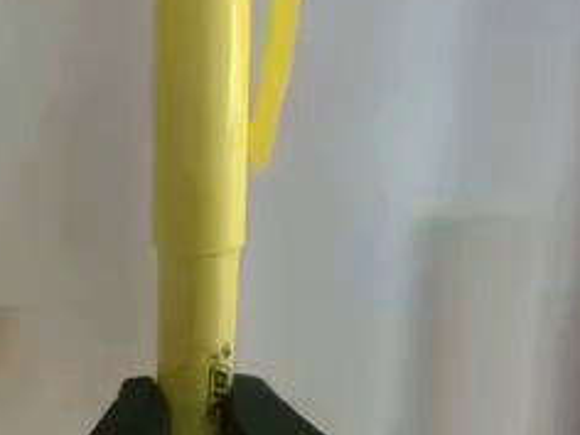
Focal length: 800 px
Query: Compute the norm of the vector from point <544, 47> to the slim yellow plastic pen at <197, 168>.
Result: 12.6 cm
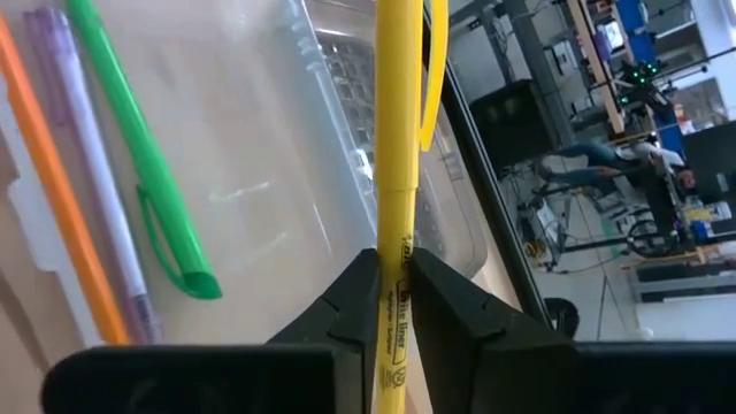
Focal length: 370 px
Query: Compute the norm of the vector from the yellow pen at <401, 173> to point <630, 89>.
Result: 311.6 cm
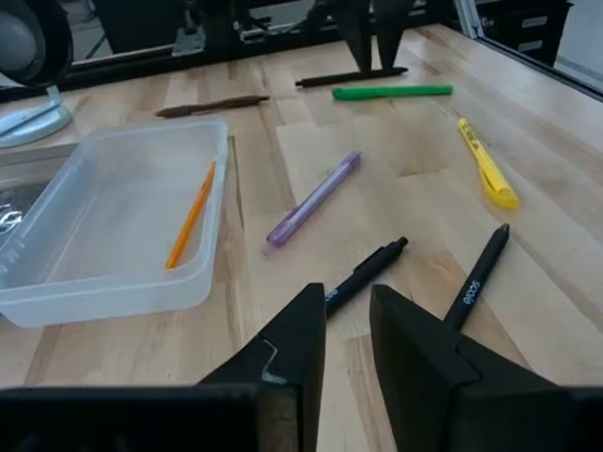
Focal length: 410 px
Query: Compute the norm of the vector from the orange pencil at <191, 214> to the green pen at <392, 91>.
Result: 29.5 cm
